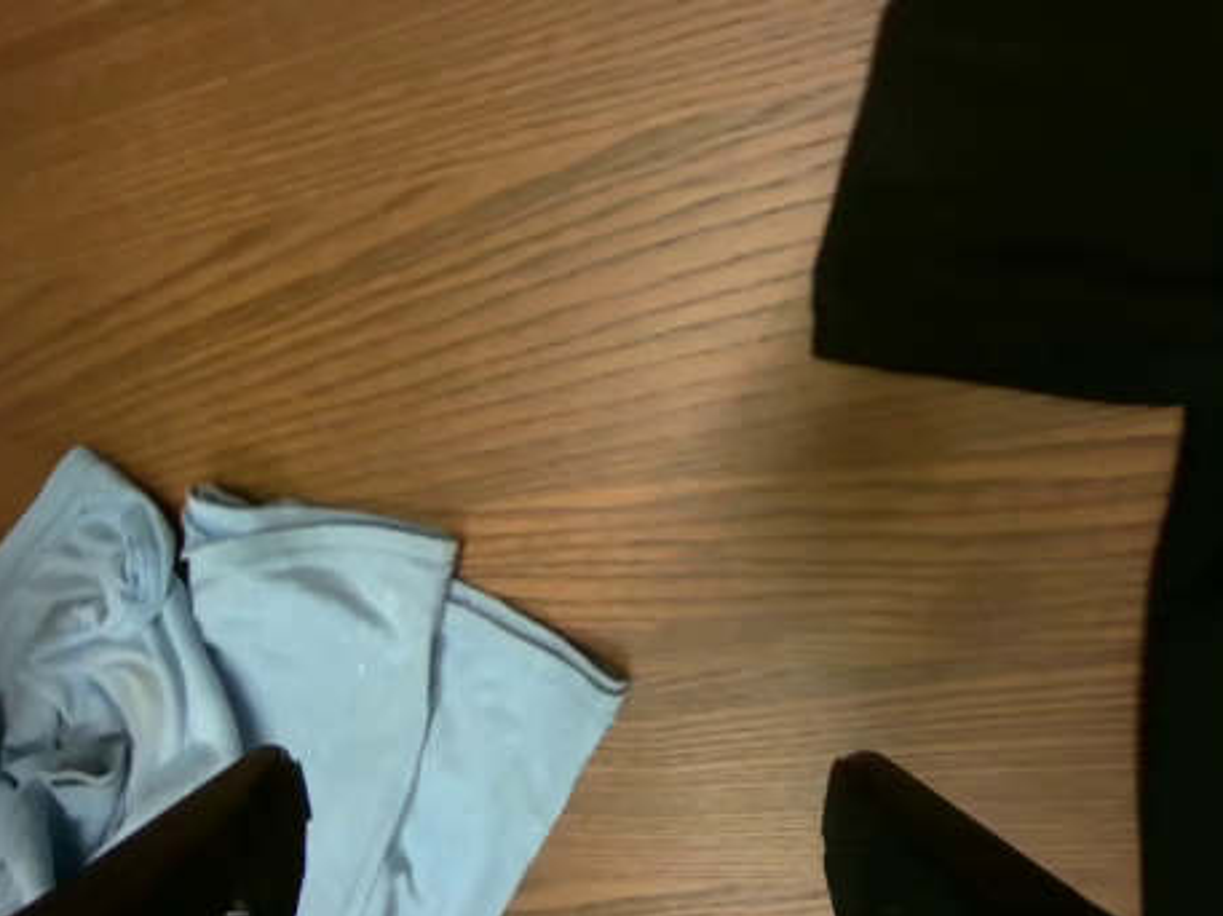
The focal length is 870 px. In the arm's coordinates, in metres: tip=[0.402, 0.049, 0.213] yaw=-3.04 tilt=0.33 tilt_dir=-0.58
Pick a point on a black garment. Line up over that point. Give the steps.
Black garment: at (1125, 231)
Going straight down, the gripper lands at: (726, 443)
Gap right in the image ~ 0.112 m
Gap up in the image ~ 0.070 m
Image right, in the arm's axes = (cos(yaw), sin(yaw)) = (cos(-3.04), sin(-3.04)) = (-0.995, -0.101)
Image up, in the arm's axes = (-sin(yaw), cos(yaw)) = (0.101, -0.995)
Move = gap right * image right + gap up * image up = 0.112 * (-0.995, -0.101) + 0.070 * (0.101, -0.995) = (-0.104, -0.081) m
Target = tip + move = (0.402, 0.049) + (-0.104, -0.081) = (0.298, -0.032) m
Length of the move = sqrt((-0.104)**2 + (-0.081)**2) = 0.132 m
Lined up before moving (within 0.02 m)? 0.132 >= 0.02, so no
